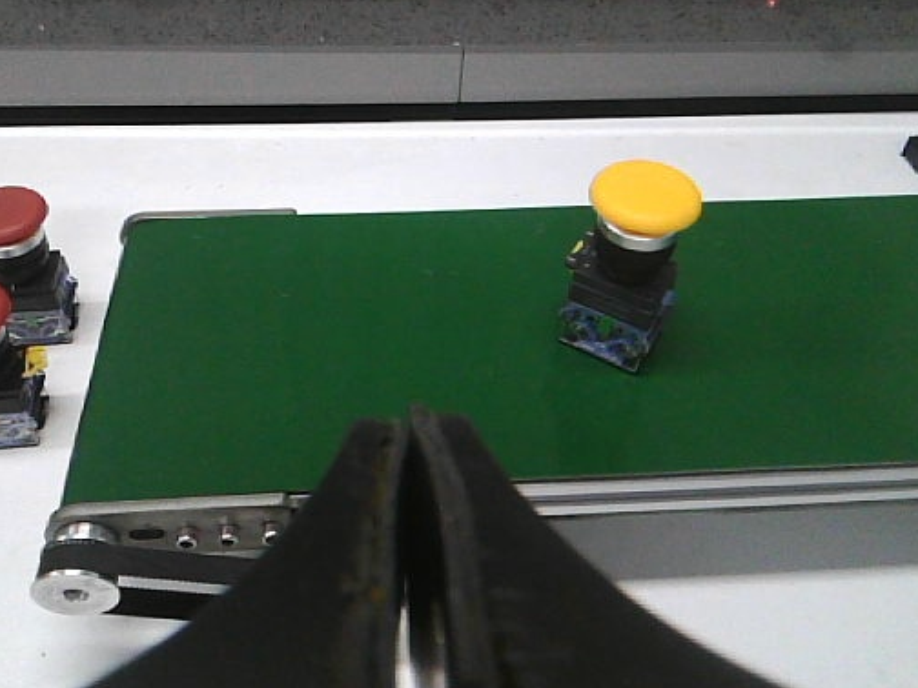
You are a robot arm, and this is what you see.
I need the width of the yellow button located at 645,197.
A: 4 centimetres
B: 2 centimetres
A
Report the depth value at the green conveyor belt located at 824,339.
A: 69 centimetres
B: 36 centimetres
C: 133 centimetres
B
